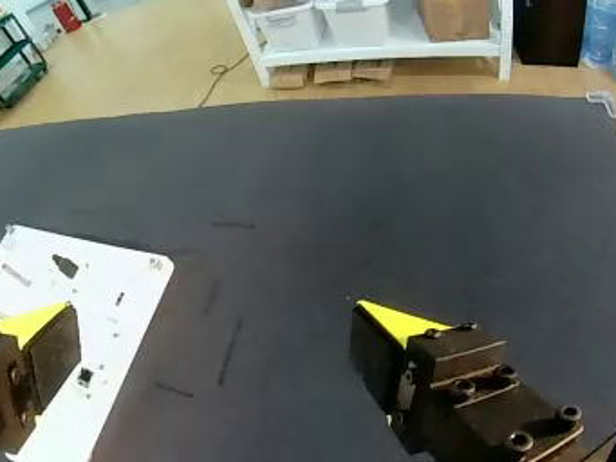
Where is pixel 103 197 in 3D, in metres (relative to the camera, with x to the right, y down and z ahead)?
(-0.251, -0.037, 0.424)

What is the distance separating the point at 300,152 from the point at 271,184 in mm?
49

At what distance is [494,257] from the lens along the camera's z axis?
0.922ft

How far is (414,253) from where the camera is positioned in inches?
11.86

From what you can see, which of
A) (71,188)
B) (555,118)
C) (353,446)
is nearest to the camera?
(353,446)

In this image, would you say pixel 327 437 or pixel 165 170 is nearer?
pixel 327 437

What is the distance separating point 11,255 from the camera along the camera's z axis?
0.386 m

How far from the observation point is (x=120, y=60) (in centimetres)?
217.7

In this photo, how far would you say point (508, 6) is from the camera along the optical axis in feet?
3.652

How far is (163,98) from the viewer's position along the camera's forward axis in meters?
1.749

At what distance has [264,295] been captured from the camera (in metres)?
0.311

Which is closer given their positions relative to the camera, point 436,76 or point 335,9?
point 335,9

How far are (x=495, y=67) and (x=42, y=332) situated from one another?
1.701 m

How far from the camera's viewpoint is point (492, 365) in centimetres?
7.9

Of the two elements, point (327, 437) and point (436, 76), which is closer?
point (327, 437)

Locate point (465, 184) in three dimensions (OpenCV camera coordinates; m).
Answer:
(0.143, -0.036, 0.324)

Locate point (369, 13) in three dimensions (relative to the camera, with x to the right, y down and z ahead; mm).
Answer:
(268, -807, 1277)

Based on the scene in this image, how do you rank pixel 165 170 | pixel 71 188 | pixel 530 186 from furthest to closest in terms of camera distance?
pixel 71 188
pixel 165 170
pixel 530 186

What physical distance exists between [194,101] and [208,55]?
43.3 centimetres

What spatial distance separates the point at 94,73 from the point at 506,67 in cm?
250.9

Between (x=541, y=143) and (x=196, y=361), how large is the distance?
373mm

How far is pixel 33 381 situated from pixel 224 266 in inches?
10.36

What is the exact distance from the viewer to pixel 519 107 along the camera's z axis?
14.02 inches
